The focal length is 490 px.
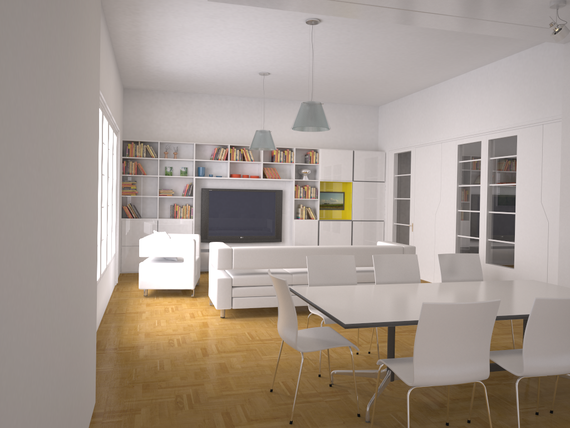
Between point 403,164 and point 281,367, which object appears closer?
point 281,367

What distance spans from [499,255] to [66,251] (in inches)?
253

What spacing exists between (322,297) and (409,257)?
1483 mm

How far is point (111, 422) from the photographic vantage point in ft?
10.4

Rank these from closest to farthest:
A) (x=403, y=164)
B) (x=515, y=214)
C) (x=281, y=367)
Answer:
(x=281, y=367), (x=515, y=214), (x=403, y=164)

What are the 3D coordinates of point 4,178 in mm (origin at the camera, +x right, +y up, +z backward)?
(-702, 63, -1234)

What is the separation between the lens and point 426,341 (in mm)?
2633

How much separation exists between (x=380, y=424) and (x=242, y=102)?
7.88 m

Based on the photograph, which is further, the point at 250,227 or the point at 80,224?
the point at 250,227

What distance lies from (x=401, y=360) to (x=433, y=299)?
0.80 m

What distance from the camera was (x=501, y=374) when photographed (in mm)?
4161

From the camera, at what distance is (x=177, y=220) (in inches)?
371

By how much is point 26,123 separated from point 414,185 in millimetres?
8536

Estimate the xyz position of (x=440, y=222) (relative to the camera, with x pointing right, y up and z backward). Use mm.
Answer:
(2681, -328, -8536)

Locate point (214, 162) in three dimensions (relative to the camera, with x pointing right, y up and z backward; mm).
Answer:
(-1410, 824, -9882)

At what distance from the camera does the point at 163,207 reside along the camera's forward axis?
9.64 meters

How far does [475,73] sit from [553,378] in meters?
5.02

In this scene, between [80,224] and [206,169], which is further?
[206,169]

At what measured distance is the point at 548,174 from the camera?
245 inches

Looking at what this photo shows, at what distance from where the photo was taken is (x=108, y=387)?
3740 mm

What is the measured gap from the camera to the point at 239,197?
9.94 m

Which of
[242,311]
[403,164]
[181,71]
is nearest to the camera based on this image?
[242,311]

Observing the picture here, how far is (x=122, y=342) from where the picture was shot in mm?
4879
